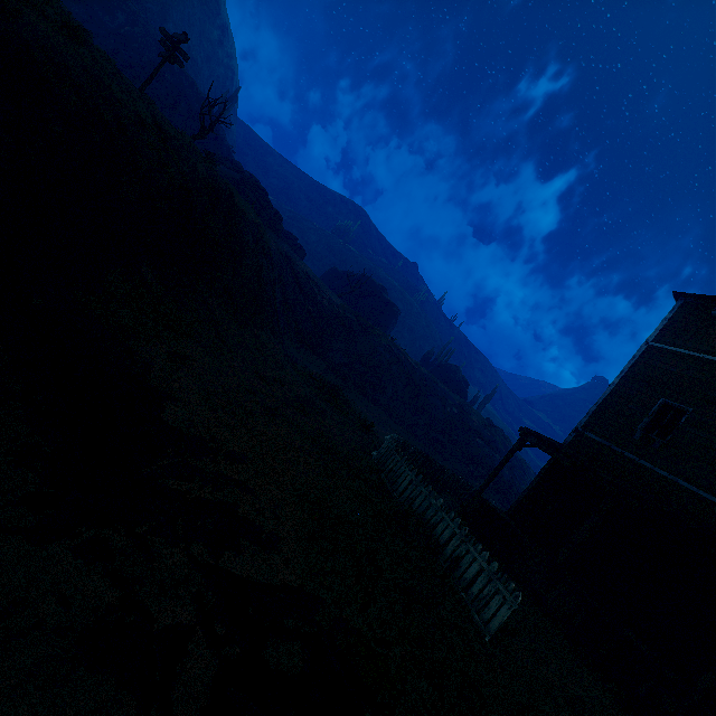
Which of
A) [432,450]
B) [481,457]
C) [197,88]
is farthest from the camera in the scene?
[197,88]

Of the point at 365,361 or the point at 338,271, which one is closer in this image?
the point at 365,361

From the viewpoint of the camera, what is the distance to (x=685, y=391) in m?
11.3

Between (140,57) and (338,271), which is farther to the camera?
(338,271)

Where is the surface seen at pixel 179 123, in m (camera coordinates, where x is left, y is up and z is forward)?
(16.03, 21.05, 32.16)

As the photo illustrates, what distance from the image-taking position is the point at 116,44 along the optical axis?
2800 cm

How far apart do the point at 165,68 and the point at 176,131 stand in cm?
2489

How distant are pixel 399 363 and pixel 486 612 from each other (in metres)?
25.1

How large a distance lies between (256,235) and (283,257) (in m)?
10.7

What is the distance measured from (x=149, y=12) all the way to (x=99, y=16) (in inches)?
492

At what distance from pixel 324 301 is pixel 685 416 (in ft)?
79.7

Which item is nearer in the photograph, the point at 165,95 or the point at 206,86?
the point at 165,95

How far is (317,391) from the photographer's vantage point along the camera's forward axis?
611 inches

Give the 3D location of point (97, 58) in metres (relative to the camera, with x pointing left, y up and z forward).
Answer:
(7.96, 9.16, 10.95)

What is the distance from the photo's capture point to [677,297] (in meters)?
13.1

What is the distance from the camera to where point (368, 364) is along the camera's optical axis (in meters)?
28.2

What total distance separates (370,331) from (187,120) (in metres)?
25.8

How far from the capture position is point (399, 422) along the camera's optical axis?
2742 centimetres

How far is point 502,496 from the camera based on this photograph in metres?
26.6

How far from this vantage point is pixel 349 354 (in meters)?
28.0

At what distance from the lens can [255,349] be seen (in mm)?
13375

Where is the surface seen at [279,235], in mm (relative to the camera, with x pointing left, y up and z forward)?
(7098, 11025, 32219)

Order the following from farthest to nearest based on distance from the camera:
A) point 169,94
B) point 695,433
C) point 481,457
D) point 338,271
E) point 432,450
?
point 338,271 → point 169,94 → point 481,457 → point 432,450 → point 695,433
